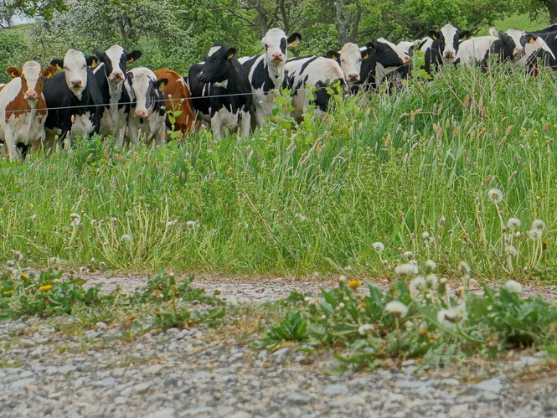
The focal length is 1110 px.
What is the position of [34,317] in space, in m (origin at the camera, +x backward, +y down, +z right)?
(-6.44, 0.59, -1.33)

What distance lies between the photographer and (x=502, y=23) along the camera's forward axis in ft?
169

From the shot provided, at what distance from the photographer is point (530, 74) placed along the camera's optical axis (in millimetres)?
10630

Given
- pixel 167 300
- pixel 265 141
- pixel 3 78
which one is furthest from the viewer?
pixel 3 78

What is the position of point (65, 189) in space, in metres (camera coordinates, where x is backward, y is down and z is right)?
(-11.09, -0.20, -2.02)

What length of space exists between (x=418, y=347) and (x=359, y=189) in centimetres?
353

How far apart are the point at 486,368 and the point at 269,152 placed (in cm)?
578

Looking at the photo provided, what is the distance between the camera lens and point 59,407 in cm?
451

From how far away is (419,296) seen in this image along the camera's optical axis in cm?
484

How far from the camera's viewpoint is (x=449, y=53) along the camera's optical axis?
22948 mm

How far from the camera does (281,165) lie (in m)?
9.03

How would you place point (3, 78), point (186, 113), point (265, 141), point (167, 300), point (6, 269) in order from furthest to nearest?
point (3, 78) → point (186, 113) → point (265, 141) → point (6, 269) → point (167, 300)

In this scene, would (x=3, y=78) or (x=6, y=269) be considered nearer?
(x=6, y=269)

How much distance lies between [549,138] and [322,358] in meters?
3.58

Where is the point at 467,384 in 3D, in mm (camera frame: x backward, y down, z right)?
(-3933, 629, 677)

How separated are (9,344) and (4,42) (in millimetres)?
46380

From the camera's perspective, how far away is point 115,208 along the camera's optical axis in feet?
31.7

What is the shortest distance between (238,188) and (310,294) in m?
2.53

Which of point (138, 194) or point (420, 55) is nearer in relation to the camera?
point (138, 194)

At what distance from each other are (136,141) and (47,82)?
2.68m

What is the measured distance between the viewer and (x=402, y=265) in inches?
187

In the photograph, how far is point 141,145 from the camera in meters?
13.8
